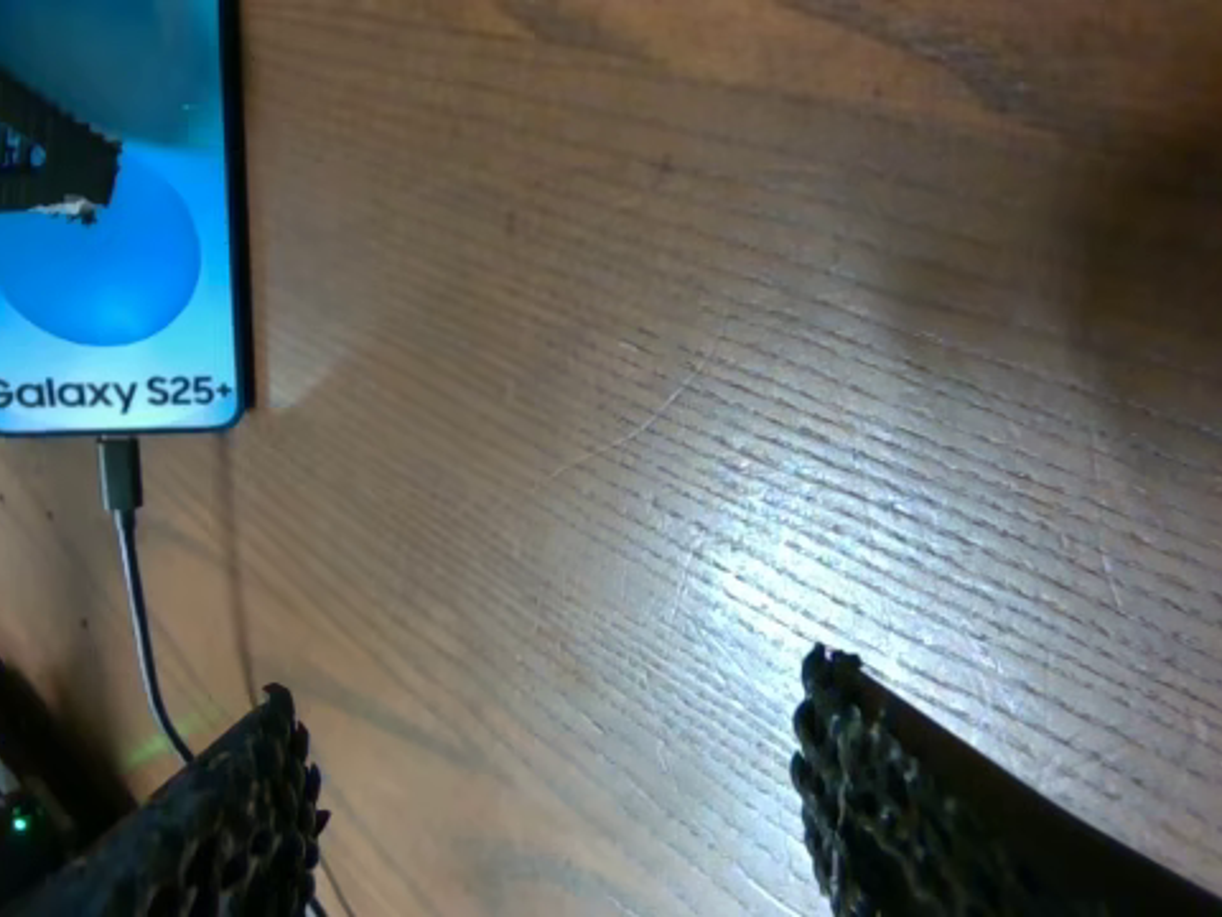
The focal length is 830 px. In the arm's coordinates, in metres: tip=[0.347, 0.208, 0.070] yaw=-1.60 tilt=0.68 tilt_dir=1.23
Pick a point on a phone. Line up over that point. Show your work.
Phone: pixel (103, 309)
Going straight down, the gripper lands at: (788, 559)
Offset right in the image ≈ -0.185 m
Offset up in the image ≈ 0.041 m
Image right, in the arm's axes = (cos(yaw), sin(yaw)) = (cos(-1.60), sin(-1.60)) = (-0.029, -1.000)
Image up, in the arm's axes = (-sin(yaw), cos(yaw)) = (1.000, -0.029)
Move = offset right × image right + offset up × image up = -0.185 × (-0.029, -1.000) + 0.041 × (1.000, -0.029) = (0.046, 0.184) m
Target = tip + move = (0.347, 0.208) + (0.046, 0.184) = (0.393, 0.392) m
Length of the move = √(0.046² + 0.184²) = 0.190 m
Already lined up (within 0.02 m)? 0.190 ≥ 0.02, so no
